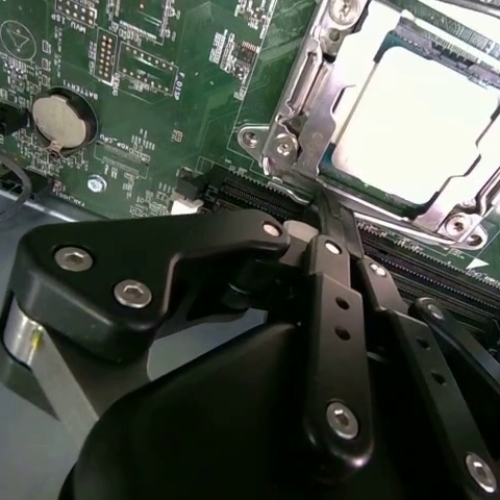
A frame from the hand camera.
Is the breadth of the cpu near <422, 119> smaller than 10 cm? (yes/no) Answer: yes
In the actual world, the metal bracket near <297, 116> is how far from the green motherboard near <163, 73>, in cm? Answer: 4.9 cm
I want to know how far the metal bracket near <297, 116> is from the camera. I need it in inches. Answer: 5.4 in
